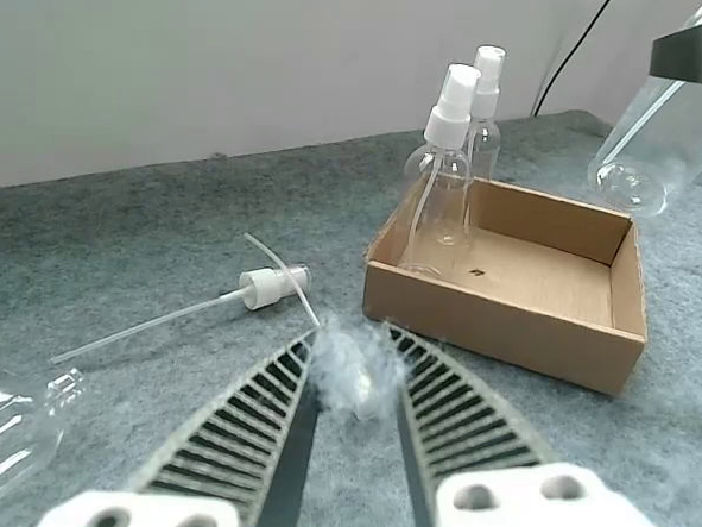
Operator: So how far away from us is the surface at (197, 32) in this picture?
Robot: 16.9 inches.
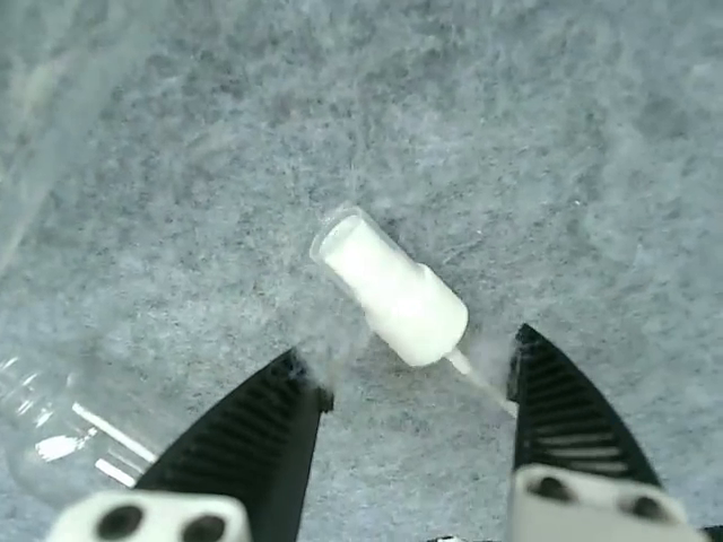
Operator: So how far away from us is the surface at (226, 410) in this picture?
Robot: 4.0 inches.
